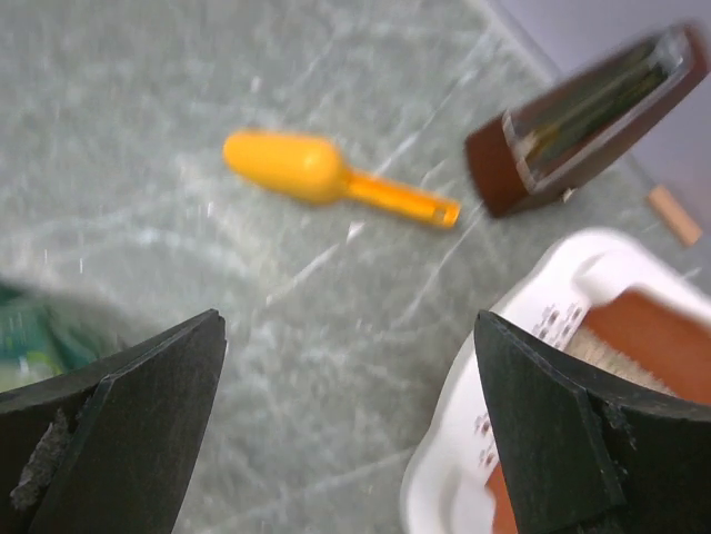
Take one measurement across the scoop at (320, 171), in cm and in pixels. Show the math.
True size: about 23.1 cm
Opposite edges: (226, 140), (456, 217)
Apparent size = sqrt((456 - 226)^2 + (217 - 140)^2) = 243 px
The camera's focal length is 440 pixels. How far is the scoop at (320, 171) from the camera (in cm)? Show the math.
Depth = focal length * true size / apparent size = 440 * 23.1 / 243 = 41.8 cm
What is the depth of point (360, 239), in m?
0.426
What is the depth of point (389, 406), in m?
0.401
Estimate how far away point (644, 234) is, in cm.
48.7
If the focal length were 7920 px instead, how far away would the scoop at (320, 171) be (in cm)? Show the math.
Depth = focal length * true size / apparent size = 7920 * 23.1 / 243 = 752.9 cm
